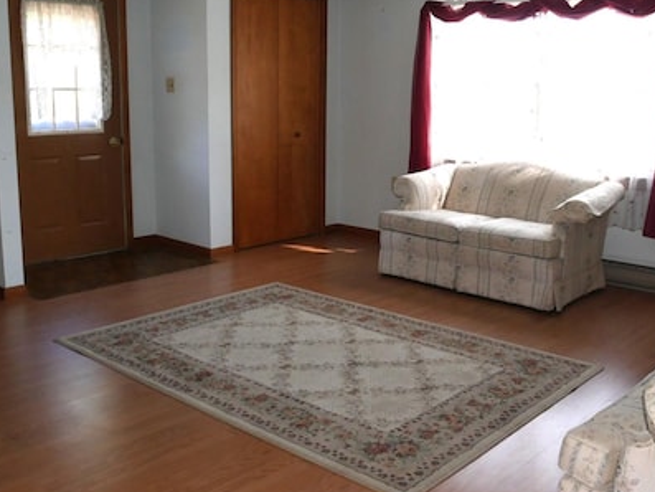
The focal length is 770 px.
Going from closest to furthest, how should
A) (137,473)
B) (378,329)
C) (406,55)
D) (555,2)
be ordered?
(137,473)
(378,329)
(555,2)
(406,55)

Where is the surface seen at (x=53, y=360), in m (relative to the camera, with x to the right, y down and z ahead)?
(-1.41, 0.59, 4.04)

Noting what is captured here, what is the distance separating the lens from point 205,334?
4409mm

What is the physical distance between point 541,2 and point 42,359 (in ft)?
13.5

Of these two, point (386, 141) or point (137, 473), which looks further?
point (386, 141)

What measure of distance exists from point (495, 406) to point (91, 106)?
4.31m

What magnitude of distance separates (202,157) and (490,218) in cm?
235

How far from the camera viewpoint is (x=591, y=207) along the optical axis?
4.72m

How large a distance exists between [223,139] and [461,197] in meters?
1.96

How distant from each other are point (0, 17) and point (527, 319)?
149 inches

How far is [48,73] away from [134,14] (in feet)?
2.91

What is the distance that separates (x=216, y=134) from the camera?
6.14 meters

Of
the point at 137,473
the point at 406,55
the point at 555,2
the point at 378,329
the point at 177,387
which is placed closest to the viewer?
the point at 137,473

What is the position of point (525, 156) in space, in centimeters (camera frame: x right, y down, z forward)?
(152, -69, 583)

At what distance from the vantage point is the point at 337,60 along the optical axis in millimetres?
7065

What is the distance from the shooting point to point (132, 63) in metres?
6.43

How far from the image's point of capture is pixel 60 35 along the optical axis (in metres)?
6.02

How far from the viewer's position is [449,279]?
5.28 m

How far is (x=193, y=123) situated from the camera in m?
6.20

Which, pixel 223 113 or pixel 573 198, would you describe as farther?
pixel 223 113

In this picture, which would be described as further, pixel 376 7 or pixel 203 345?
pixel 376 7

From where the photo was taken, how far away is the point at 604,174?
5425 mm

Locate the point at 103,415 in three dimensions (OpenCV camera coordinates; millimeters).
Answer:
(-975, 735, 3412)
